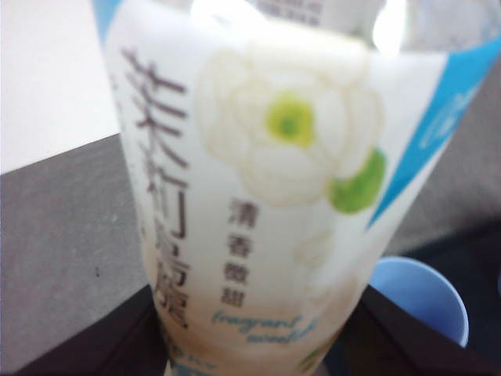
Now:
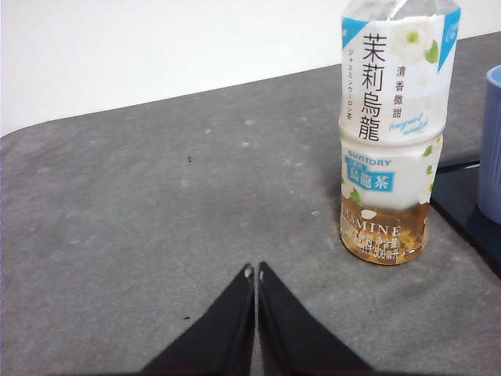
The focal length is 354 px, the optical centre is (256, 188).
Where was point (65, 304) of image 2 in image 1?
out of view
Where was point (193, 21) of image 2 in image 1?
[82, 76]
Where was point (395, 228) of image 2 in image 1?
out of view
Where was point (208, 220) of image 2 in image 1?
out of view
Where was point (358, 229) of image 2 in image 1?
out of view
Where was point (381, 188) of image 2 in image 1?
out of view
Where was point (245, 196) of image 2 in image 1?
hidden
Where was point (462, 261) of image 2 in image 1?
out of view
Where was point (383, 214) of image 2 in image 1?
out of view
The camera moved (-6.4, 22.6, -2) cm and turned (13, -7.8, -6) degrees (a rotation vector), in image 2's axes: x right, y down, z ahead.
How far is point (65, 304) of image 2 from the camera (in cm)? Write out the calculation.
Match in image 1: out of view, so can't triangulate
Depth by eye ≈ 27.9 cm
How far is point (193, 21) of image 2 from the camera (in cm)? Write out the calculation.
Match in image 1: (82, 76)
Lens distortion: small
Corrected for the turn = (82, 76) rotated by (-13, 7.8, 6) degrees = (152, 150)
Parallax in y = 150 − 21 = 129 px
Pixels from centre = 150 − 188 = -38 px
Depth = (focal length × move down − pixels from centre × move ahead) ÷ parallax = (354 × 22.6 − (-38) × (-2)) ÷ 129 = (8000.4 − 76) ÷ 129 = 7924.4 ÷ 129 = 61.4 cm
